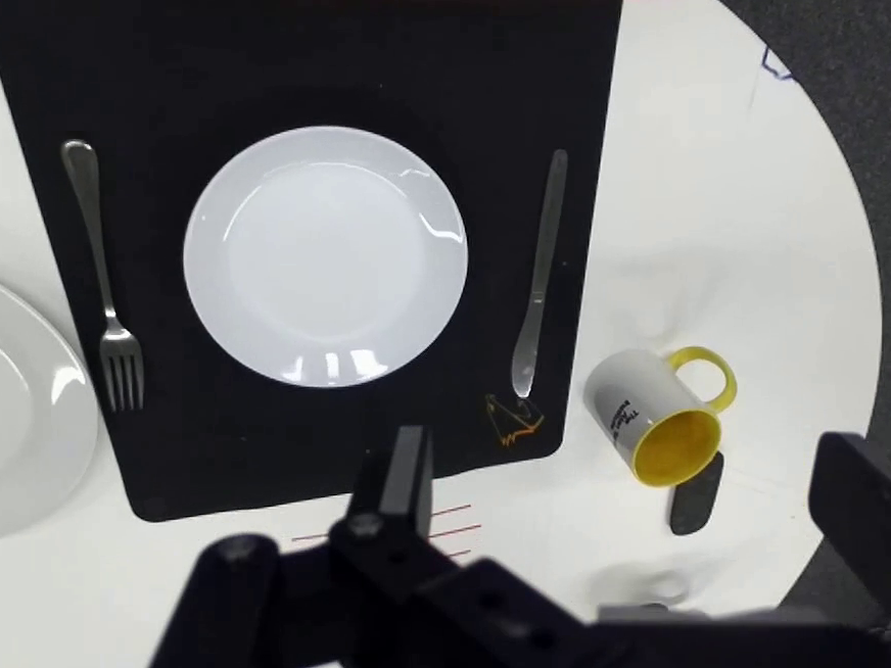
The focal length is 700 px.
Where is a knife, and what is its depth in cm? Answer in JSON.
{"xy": [549, 221], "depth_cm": 52.7}
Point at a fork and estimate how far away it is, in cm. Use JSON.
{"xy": [118, 348], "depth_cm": 47.8}
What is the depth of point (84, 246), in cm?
44.0
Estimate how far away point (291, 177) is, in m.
0.45
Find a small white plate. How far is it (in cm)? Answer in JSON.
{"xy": [326, 228], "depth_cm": 47.5}
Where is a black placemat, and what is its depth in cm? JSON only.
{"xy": [472, 78], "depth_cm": 45.6}
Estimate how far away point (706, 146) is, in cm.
53.5
